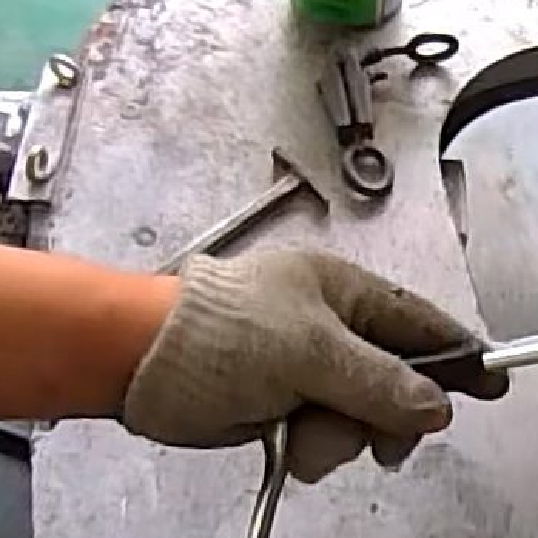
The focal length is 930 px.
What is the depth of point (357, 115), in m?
1.137
